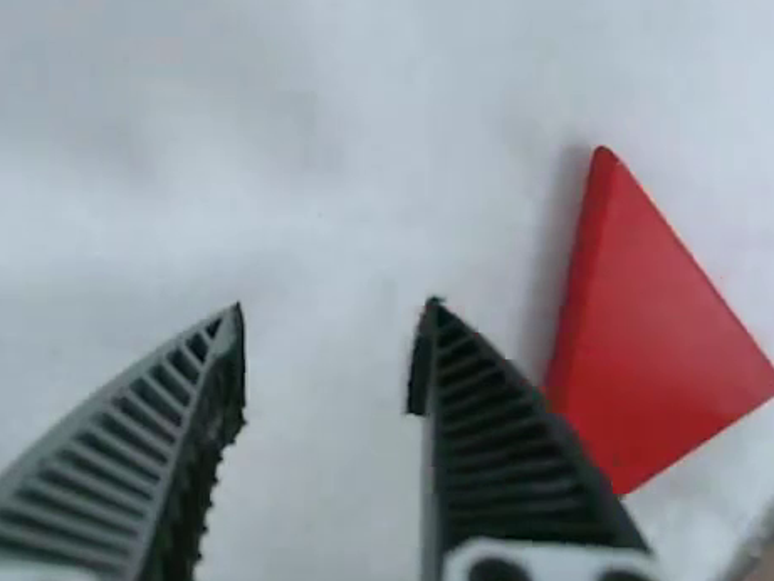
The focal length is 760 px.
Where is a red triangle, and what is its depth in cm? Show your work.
Location: (657, 366)
Edges: (549, 372), (695, 265)
Apparent span = √((695 - 549)² + (372 - 265)²) = 181 px
Actual span ≈ 3.5 cm
Distance from the camera = focal length · actual span / apparent span = 760 · 3.5 / 181 = 14.7 cm
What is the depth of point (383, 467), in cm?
16.6
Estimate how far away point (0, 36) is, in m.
0.134
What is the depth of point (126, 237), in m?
0.146
